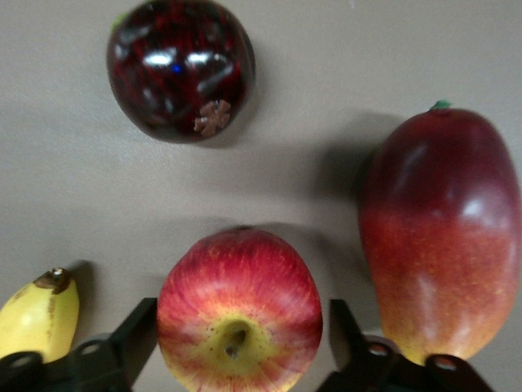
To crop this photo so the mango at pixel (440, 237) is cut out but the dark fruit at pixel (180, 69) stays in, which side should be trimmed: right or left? right
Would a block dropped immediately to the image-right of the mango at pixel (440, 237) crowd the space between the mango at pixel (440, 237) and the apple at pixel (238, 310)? no
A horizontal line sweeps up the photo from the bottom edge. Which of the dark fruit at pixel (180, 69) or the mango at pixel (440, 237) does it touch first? the mango
